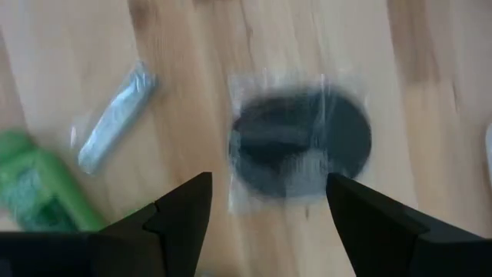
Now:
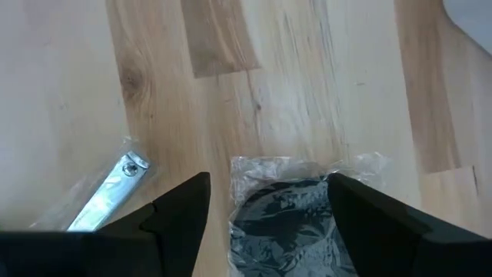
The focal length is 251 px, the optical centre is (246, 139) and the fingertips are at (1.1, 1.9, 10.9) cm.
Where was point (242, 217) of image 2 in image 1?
[239, 123]
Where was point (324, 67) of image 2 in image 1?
out of view
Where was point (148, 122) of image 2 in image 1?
[155, 45]
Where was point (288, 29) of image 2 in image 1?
out of view
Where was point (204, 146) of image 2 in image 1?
[204, 64]
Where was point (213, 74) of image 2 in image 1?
[210, 3]
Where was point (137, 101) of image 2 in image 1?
[145, 26]
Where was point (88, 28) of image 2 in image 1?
out of view
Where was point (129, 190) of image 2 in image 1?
[137, 106]
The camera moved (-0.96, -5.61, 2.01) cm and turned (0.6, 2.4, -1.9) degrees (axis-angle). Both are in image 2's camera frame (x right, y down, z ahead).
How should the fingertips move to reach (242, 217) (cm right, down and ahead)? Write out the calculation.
Same point in image 1: (239, 123)
Lens distortion: small
Corrected for the turn = (239, 123) rotated by (-0.6, -2.4, 1.9) degrees = (229, 125)
Shift in y = 125 − 217 = -92 px
Pixels from centre = 125 − 139 = -14 px
Depth = (focal length × move down − pixels from centre × move ahead) / shift = (251 × (-5.61) − (-14) × 2.01) / (-92) = (-1408.11 − (-28.14)) / (-92) = -1379.97 / (-92) = 15.0 cm
Right of the camera = (x − centre x) × depth / focal length = (242 − 246) × 15.0 / 251 = -0.2 cm
Down from the camera = (y − centre y) × depth / focal length = (217 − 139) × 15.0 / 251 = 4.7 cm
Offset = (right, down, depth) − fingertips = (-0.2, 4.7, 15.0) − (1.1, 1.9, 10.9) = (-1.3, 2.8, 4.1) cm
Between the fingers? no
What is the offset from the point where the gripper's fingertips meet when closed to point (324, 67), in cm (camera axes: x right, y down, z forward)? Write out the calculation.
Same point in image 1: out of view, so can't triangulate
Depth by eye ≈ 16.1 cm
Right of the camera = (x − centre x) × depth / focal length = (324 − 246) × 16.1 / 251 = 5.0 cm
Down from the camera = (y − centre y) × depth / focal length = (67 − 139) × 16.1 / 251 = -4.6 cm
Offset = (right, down, depth) − fingertips = (5.0, -4.6, 16.1) − (1.1, 1.9, 10.9) = (3.9, -6.5, 5.2) cm
Between the fingers? no
